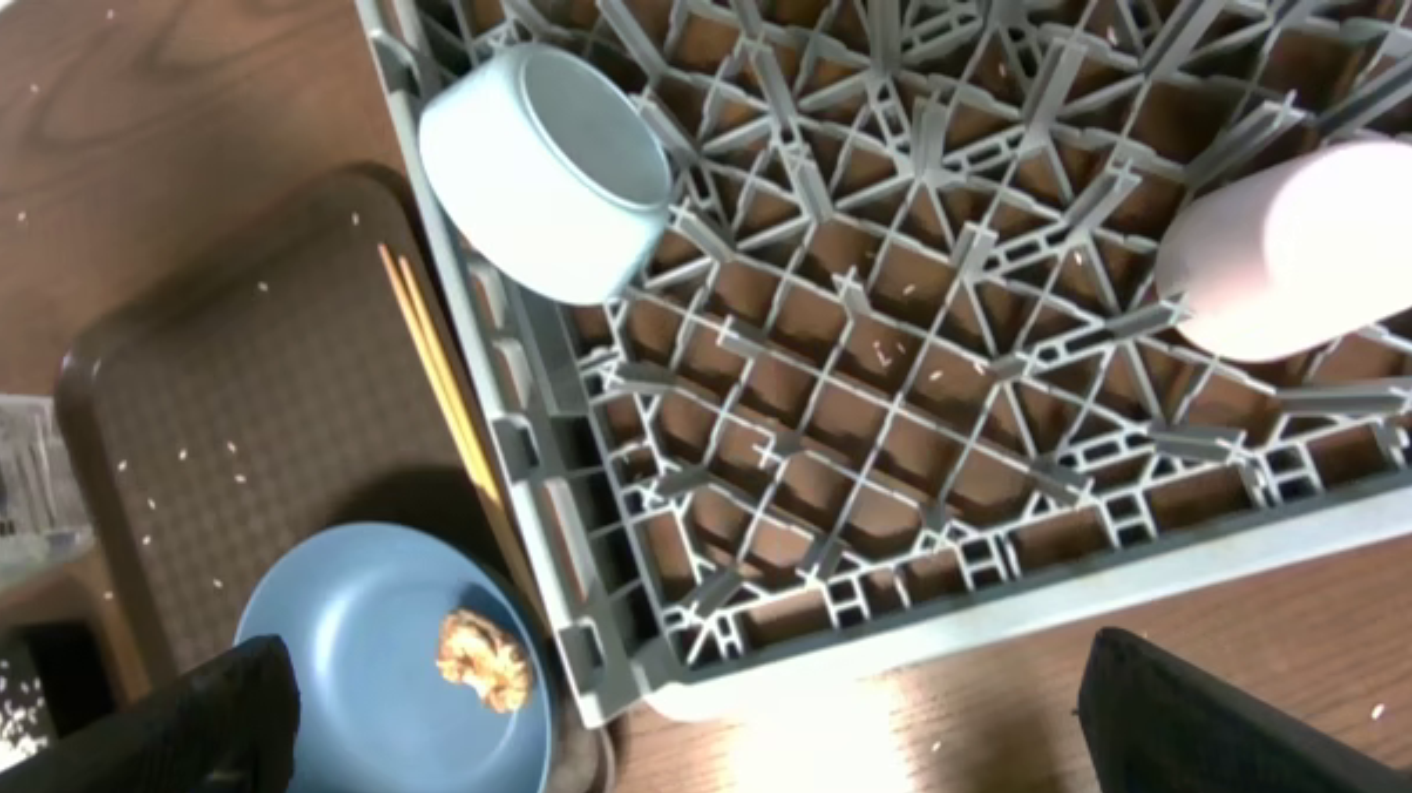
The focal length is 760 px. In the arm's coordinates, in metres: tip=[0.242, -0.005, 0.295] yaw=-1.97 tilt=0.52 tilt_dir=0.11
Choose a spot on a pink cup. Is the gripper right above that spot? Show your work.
Pink cup: pixel (1312, 245)
Spot straight below the gripper: (852, 502)
Offset right in the picture ≈ 0.152 m
Offset up in the picture ≈ 0.096 m
Picture right, in the arm's axes = (cos(yaw), sin(yaw)) = (cos(-1.97), sin(-1.97)) = (-0.389, -0.921)
Picture up, in the arm's axes = (-sin(yaw), cos(yaw)) = (0.921, -0.389)
Move = offset right · picture right + offset up · picture up = 0.152 · (-0.389, -0.921) + 0.096 · (0.921, -0.389) = (0.029, -0.177) m
Goal = tip + move = (0.242, -0.005) + (0.029, -0.177) = (0.271, -0.182) m
Length of the move = √(0.029² + (-0.177)²) = 0.179 m
Lined up (within 0.02 m)? 0.179 ≥ 0.02, so no
